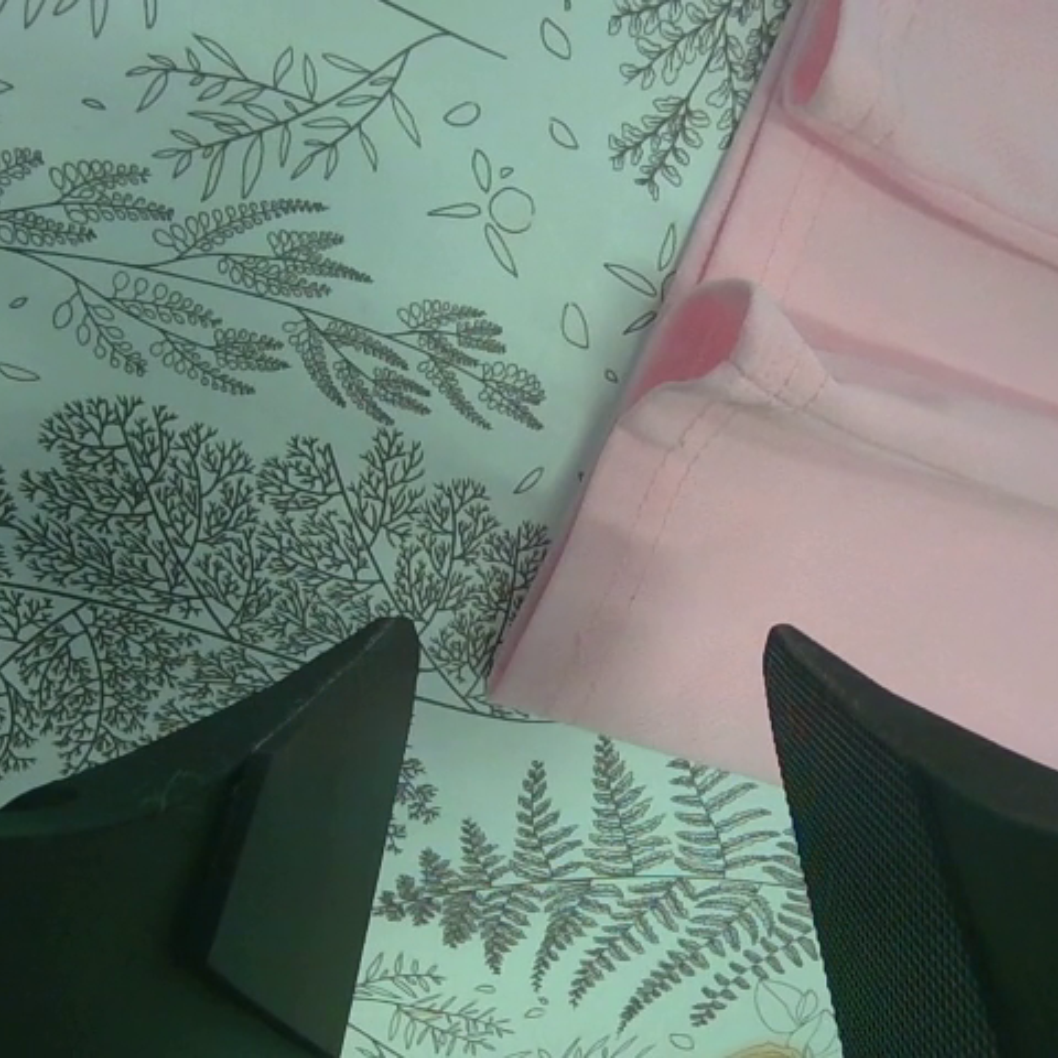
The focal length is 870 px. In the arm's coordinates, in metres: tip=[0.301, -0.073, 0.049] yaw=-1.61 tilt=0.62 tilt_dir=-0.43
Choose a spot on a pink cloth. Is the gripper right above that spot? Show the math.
Pink cloth: pixel (988, 435)
Going straight down, the gripper lands at: (548, 585)
Error right in the picture ≈ 0.103 m
Error up in the picture ≈ 0.025 m
Picture right, in the arm's axes = (cos(yaw), sin(yaw)) = (cos(-1.61), sin(-1.61)) = (-0.039, -0.999)
Picture up, in the arm's axes = (-sin(yaw), cos(yaw)) = (0.999, -0.039)
Move = error right × picture right + error up × picture up = 0.103 × (-0.039, -0.999) + 0.025 × (0.999, -0.039) = (0.021, -0.104) m
New position = tip + move = (0.301, -0.073) + (0.021, -0.104) = (0.322, -0.177) m
Length of the move = √(0.021² + (-0.104)²) = 0.106 m
Lined up (within 0.02 m)? 0.106 ≥ 0.02, so no
